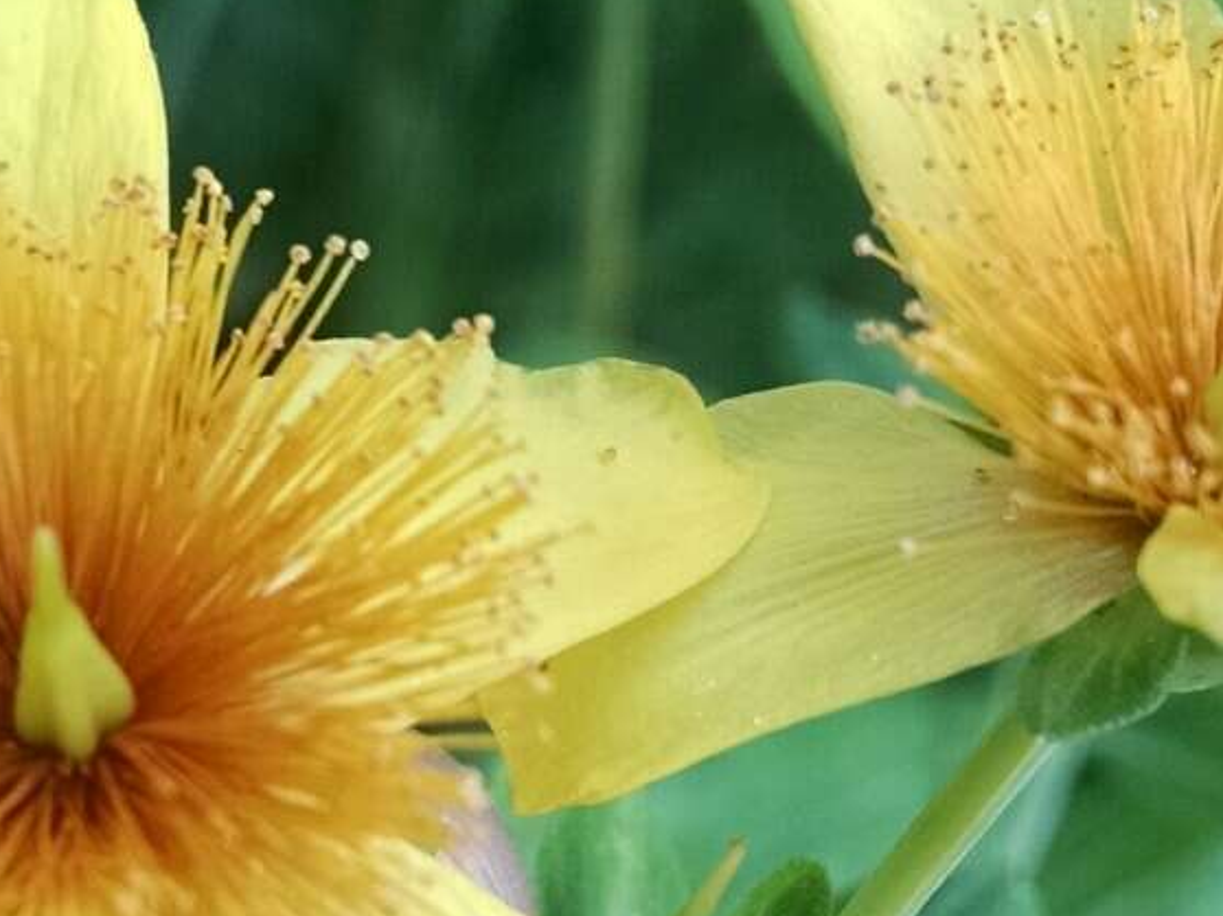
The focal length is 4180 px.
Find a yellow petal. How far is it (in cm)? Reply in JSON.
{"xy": [814, 599], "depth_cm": 9.4}
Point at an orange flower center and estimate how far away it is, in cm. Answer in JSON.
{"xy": [104, 505], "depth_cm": 9.4}
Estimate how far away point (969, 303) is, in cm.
9.5
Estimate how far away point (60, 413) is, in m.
0.09
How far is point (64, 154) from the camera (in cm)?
9.5
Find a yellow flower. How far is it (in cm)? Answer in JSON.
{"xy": [139, 689], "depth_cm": 9.5}
